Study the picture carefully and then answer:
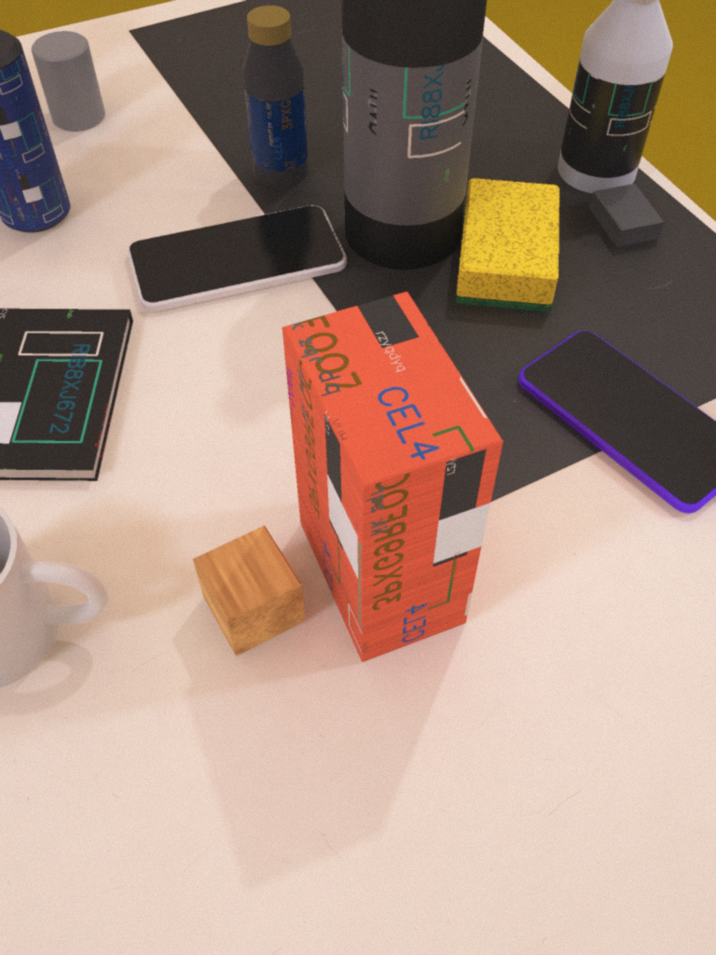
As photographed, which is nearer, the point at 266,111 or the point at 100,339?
the point at 100,339

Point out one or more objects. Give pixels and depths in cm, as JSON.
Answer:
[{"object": "cylinder", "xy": [69, 80], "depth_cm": 73.4}, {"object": "bottle", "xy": [275, 100], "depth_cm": 66.3}]

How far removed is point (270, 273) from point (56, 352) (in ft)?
0.521

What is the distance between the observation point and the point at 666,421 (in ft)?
1.873

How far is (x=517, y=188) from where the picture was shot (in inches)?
26.38

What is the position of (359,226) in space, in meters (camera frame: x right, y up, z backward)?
(0.001, 0.180, -0.654)

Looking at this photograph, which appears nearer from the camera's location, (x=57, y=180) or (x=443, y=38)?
(x=443, y=38)

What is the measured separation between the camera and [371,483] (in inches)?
14.01

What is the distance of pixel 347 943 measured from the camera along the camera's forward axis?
40.5cm

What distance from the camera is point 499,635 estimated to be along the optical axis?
49.4cm

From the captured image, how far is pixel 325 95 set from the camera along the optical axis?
802mm

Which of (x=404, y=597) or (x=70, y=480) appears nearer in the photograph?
(x=404, y=597)

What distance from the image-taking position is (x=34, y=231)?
0.690 meters

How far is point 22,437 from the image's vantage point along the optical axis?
560mm

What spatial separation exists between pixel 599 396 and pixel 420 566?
0.222 m

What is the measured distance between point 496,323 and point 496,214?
0.083 metres

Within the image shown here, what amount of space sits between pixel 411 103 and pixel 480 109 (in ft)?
0.838

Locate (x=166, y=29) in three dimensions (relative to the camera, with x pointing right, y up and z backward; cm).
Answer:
(-18.3, 42.7, -86.8)
